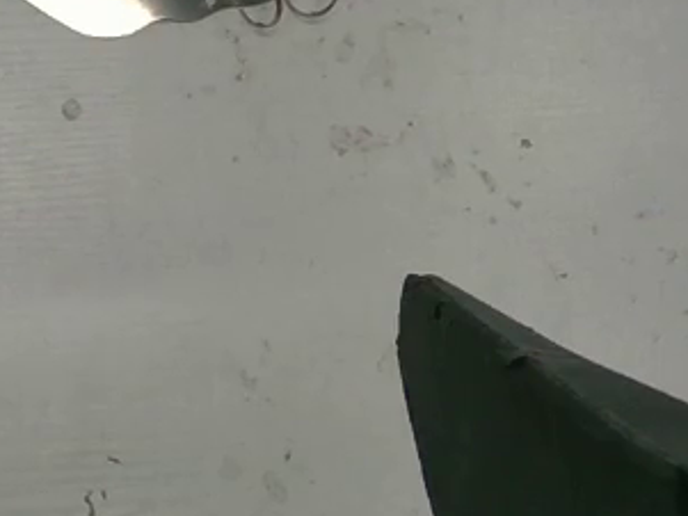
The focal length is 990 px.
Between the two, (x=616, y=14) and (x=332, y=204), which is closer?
(x=332, y=204)

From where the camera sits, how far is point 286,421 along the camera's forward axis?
13.62 inches

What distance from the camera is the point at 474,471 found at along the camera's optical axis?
0.125 m

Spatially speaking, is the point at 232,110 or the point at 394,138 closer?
the point at 232,110

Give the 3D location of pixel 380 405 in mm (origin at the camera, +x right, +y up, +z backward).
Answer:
(11, -51, -358)

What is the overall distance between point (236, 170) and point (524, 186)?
0.109 metres

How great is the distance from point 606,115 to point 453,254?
0.082 metres

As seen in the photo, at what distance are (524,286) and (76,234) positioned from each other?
0.536 feet

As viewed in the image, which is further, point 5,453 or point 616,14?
point 616,14

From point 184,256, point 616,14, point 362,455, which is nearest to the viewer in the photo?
point 184,256

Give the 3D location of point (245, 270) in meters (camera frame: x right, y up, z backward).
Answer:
(-0.034, -0.004, -0.341)

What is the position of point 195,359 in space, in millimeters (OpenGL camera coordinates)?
(-50, -34, -334)

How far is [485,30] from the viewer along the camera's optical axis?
37.5 centimetres

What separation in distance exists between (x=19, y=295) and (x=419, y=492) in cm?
15.5

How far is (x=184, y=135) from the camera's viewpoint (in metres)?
0.333

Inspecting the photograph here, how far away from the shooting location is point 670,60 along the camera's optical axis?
1.326 ft

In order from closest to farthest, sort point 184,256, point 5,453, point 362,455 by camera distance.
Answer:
1. point 5,453
2. point 184,256
3. point 362,455

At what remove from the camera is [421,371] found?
0.485 feet

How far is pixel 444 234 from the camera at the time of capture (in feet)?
1.208

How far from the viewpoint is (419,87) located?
0.365 m

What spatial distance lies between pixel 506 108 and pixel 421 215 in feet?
0.172

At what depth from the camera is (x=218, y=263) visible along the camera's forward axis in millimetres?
337

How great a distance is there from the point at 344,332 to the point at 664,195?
5.40 inches
